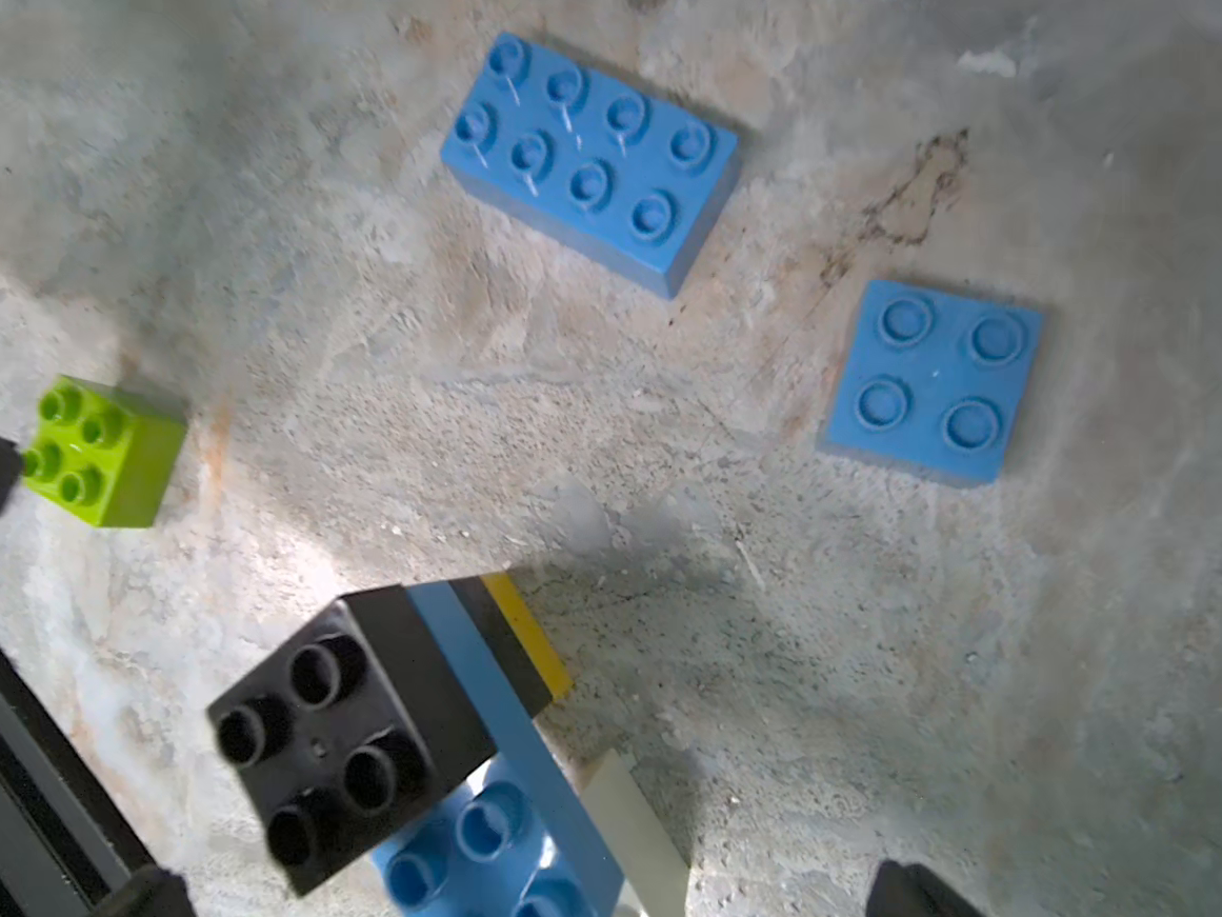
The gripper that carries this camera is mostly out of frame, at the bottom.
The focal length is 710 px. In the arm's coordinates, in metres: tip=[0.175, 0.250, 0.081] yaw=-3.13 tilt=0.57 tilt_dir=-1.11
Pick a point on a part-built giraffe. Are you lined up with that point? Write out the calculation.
Part-built giraffe: at (473, 815)
Going straight down, the gripper lands at: (553, 845)
Error right in the picture ≈ -0.013 m
Error up in the picture ≈ 0.004 m
Picture right, in the arm's axes = (cos(yaw), sin(yaw)) = (cos(-3.13), sin(-3.13)) = (-1.000, -0.012)
Picture up, in the arm's axes = (-sin(yaw), cos(yaw)) = (0.012, -1.000)
Move = error right × picture right + error up × picture up = -0.013 × (-1.000, -0.012) + 0.004 × (0.012, -1.000) = (0.013, -0.004) m
Goal = tip + move = (0.175, 0.250) + (0.013, -0.004) = (0.188, 0.246) m
Distance to move = √(0.013² + (-0.004)²) = 0.014 m
Lined up (within 0.02 m)? 0.014 < 0.02, so yes
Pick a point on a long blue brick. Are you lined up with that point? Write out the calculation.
Long blue brick: at (594, 159)
Going straight down, the gripper lands at: (553, 845)
Error right in the picture ≈ 0.000 m
Error up in the picture ≈ 0.123 m
Picture right, in the arm's axes = (cos(yaw), sin(yaw)) = (cos(-3.13), sin(-3.13)) = (-1.000, -0.012)
Picture up, in the arm's axes = (-sin(yaw), cos(yaw)) = (0.012, -1.000)
Move = error right × picture right + error up × picture up = 0.000 × (-1.000, -0.012) + 0.123 × (0.012, -1.000) = (0.001, -0.123) m
Goal = tip + move = (0.175, 0.250) + (0.001, -0.123) = (0.176, 0.127) m
Distance to move = √(0.001² + (-0.123)²) = 0.123 m
Lined up (within 0.02 m)? 0.123 ≥ 0.02, so no
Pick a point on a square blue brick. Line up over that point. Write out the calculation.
Square blue brick: at (933, 379)
Going straight down, the gripper lands at: (553, 845)
Error right in the picture ≈ 0.066 m
Error up in the picture ≈ 0.075 m
Picture right, in the arm's axes = (cos(yaw), sin(yaw)) = (cos(-3.13), sin(-3.13)) = (-1.000, -0.012)
Picture up, in the arm's axes = (-sin(yaw), cos(yaw)) = (0.012, -1.000)
Move = error right × picture right + error up × picture up = 0.066 × (-1.000, -0.012) + 0.075 × (0.012, -1.000) = (-0.065, -0.076) m
Goal = tip + move = (0.175, 0.250) + (-0.065, -0.076) = (0.110, 0.174) m
Distance to move = √((-0.065)² + (-0.076)²) = 0.100 m
Lined up before the move (within 0.02 m)? 0.100 ≥ 0.02, so no
